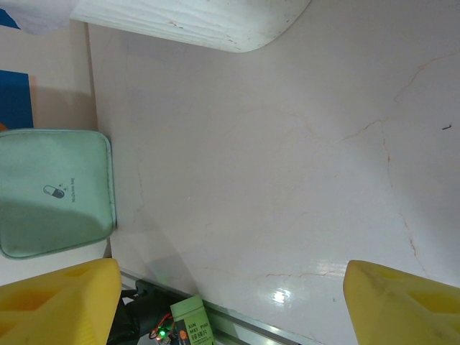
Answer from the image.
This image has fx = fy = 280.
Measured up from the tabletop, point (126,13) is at 16.6 cm.
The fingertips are 20.6 cm off the tabletop.
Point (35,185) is 16.0 cm above the tabletop.
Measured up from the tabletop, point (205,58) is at 0.0 cm.
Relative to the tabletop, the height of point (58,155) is 11.5 cm.
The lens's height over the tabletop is 27.0 cm.
